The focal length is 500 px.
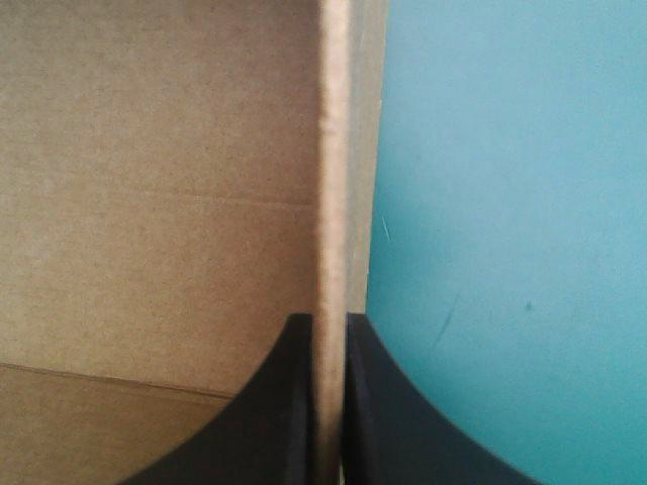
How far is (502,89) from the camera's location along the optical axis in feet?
0.753

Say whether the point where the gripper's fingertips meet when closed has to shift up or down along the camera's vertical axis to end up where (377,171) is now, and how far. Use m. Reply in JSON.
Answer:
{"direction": "up", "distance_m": 0.055}

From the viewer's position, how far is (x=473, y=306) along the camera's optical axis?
237mm

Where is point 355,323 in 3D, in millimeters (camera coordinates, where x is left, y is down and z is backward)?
(-7, 24, -112)

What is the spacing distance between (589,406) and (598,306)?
0.157 feet

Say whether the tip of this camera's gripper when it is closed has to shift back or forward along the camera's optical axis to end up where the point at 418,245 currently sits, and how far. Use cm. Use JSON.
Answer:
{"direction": "forward", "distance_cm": 11.4}

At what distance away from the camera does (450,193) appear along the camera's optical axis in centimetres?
23.4

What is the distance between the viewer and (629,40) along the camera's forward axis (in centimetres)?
22.5

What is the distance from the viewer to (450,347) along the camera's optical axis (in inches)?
9.40

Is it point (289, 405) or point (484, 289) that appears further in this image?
point (484, 289)

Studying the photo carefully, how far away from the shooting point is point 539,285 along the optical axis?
23.4cm

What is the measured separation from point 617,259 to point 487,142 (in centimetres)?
7.9

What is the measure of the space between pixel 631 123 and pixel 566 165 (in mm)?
33

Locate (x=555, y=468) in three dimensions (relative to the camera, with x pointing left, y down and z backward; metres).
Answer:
(-0.111, 0.119, -0.241)

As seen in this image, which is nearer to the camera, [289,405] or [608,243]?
[289,405]

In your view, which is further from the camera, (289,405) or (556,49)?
(556,49)

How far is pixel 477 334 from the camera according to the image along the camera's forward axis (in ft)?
0.779

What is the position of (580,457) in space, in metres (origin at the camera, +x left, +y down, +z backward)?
(-0.123, 0.113, -0.239)

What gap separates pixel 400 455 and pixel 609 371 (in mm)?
213

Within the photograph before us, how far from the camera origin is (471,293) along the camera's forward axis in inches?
9.30

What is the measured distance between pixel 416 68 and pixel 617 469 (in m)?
0.212

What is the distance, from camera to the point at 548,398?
0.238 metres

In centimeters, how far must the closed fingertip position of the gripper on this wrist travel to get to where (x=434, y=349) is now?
13.2

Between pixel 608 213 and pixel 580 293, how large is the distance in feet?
0.126

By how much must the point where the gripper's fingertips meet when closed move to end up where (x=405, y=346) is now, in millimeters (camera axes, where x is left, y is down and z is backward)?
(-39, 29, -118)
